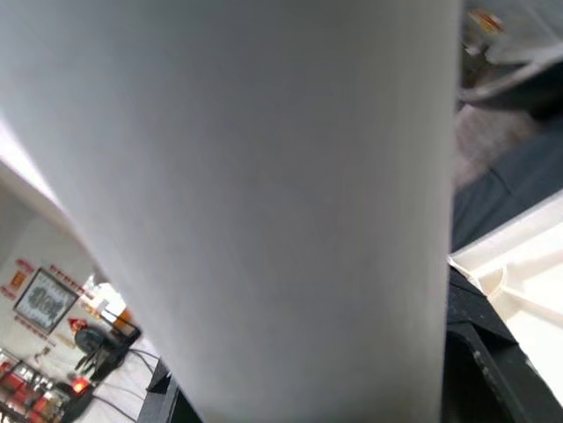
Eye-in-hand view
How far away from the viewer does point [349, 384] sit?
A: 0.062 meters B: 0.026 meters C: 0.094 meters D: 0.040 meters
A

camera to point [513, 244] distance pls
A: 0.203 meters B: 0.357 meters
B

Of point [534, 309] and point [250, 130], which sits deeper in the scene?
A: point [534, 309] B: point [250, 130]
A

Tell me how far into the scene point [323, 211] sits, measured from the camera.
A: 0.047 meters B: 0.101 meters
A

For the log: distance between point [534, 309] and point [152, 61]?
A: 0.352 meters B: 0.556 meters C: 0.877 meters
A

